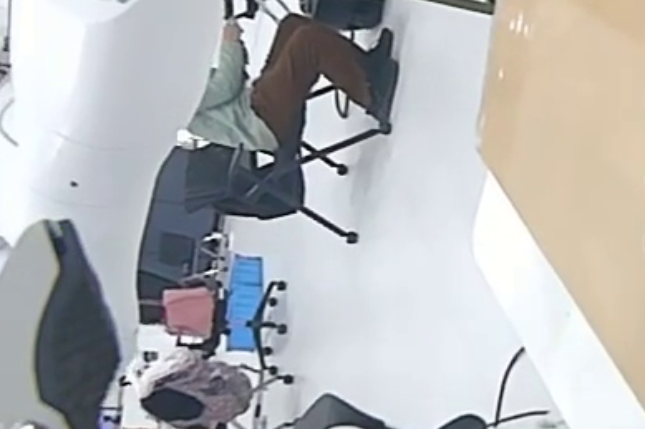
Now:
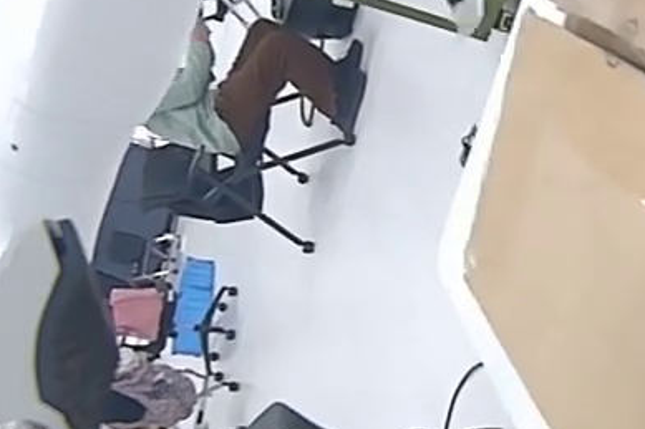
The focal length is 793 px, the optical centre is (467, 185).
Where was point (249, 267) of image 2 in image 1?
[296, 261]
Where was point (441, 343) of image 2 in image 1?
[487, 327]
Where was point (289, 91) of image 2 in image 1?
[322, 84]
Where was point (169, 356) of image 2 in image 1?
[224, 353]
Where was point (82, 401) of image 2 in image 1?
on the gripper
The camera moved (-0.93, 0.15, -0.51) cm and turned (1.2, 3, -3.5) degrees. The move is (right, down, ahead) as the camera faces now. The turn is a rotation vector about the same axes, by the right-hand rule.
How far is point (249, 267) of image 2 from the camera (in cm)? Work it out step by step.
Match in image 1: (296, 261)
Lens distortion: small
Corrected for the turn = (296, 261) rotated by (-1.2, -3, 3.5) degrees = (247, 267)
Disparity in x = 247 − 249 = -2 px, too small to triangulate
Depth by eye ≈ 398.5 cm
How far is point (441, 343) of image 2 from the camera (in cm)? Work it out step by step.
Match in image 1: (487, 327)
Lens distortion: small
Corrected for the turn = (487, 327) rotated by (-1.2, -3, 3.5) degrees = (436, 344)
Disparity in x = 436 − 441 = -5 px, too small to triangulate
Depth by eye ≈ 209.1 cm
